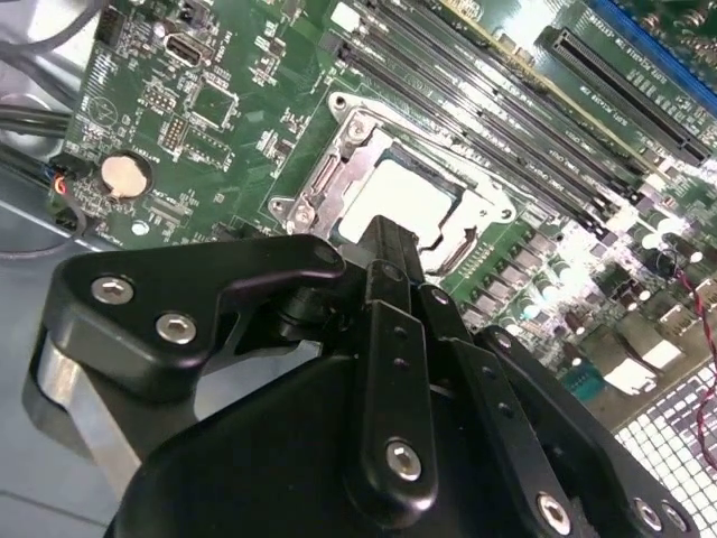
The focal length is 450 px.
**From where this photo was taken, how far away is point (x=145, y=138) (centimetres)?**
19.9

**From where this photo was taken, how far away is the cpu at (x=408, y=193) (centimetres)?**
20.2

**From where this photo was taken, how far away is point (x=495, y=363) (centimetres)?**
10.1

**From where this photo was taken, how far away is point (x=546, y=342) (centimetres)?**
25.5

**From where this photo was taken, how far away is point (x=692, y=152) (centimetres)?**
19.3

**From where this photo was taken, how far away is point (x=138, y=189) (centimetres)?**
20.4

